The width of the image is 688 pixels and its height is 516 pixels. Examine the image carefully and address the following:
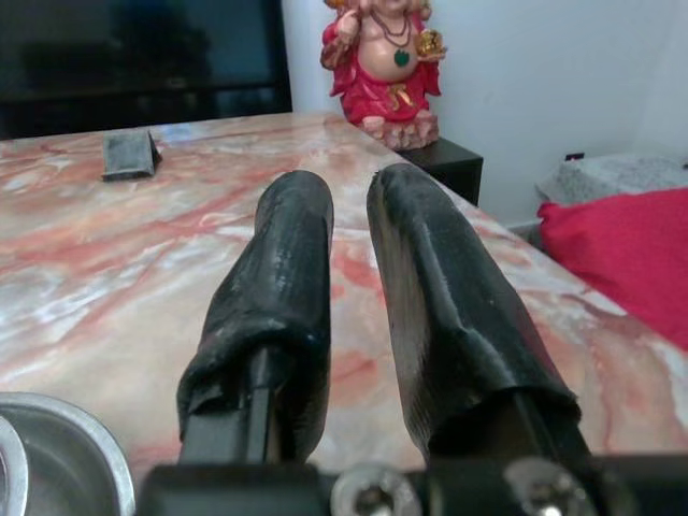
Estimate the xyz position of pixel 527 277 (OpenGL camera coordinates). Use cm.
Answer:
(13.9, -1.7, -32.7)

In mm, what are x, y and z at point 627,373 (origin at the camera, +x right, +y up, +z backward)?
(159, -66, -243)

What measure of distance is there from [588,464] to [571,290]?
291 mm

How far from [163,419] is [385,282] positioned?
17.4 cm

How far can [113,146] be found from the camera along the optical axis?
55.2 cm

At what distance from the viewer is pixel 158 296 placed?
315 millimetres

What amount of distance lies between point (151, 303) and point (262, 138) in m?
0.467

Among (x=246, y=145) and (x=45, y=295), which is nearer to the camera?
(x=45, y=295)

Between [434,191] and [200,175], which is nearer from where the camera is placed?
[434,191]

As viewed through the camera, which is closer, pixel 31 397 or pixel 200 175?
pixel 31 397

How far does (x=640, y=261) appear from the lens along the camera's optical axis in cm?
59.3

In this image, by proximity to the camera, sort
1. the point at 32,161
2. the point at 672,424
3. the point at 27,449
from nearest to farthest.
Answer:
1. the point at 27,449
2. the point at 672,424
3. the point at 32,161

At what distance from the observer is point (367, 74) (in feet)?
3.655

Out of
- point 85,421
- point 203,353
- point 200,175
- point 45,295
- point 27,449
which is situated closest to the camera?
point 203,353

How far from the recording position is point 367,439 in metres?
0.205

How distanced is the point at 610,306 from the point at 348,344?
0.601ft

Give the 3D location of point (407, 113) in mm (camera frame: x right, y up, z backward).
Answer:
(174, 378, -1157)

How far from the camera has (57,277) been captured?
1.122 ft

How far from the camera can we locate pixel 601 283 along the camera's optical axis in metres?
0.597

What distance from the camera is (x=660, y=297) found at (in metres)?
0.558

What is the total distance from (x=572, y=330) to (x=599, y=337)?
0.051ft

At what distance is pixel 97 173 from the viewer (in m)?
0.576

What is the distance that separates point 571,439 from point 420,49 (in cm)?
119.6
